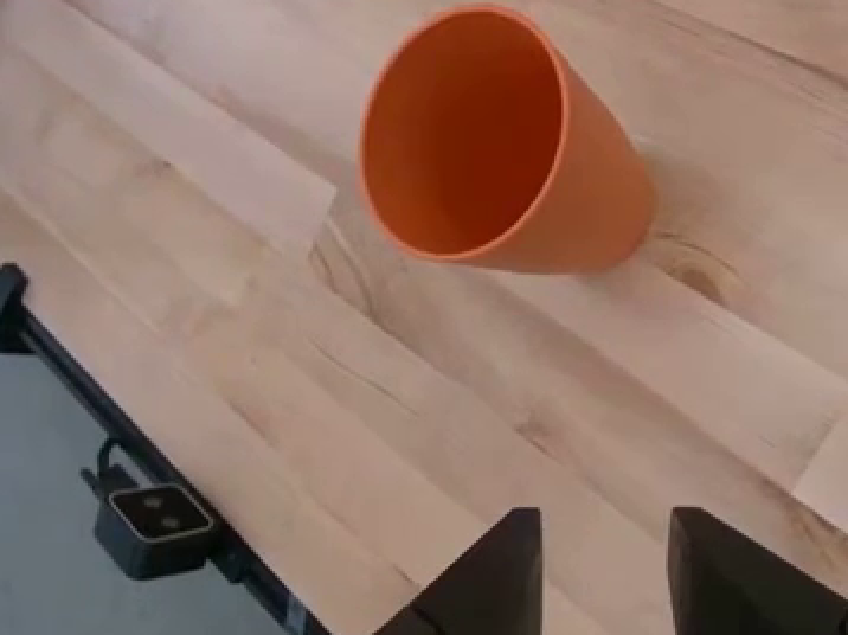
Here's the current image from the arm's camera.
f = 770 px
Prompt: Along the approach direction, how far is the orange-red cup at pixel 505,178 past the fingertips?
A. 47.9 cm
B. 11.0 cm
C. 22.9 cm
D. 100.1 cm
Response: C.

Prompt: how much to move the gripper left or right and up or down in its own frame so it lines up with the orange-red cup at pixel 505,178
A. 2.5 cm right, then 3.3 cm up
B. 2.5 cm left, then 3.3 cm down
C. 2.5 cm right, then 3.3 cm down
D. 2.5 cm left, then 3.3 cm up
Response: D.

